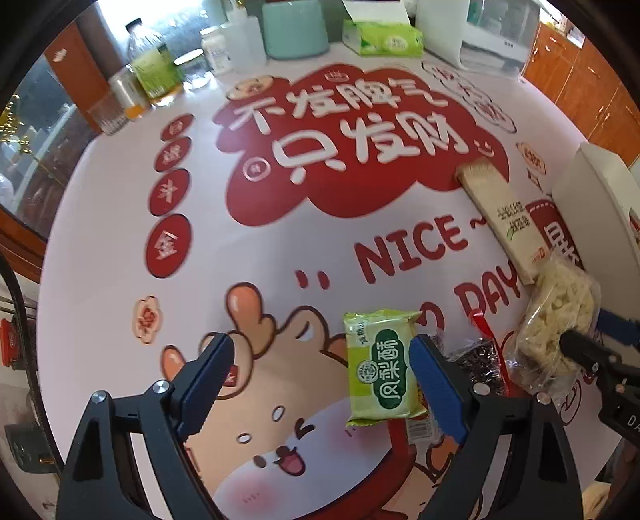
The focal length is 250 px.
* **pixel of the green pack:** [382, 368]
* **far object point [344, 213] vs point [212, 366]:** Point [344, 213]
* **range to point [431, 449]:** 0.119 meters
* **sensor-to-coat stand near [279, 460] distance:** No coat stand visible
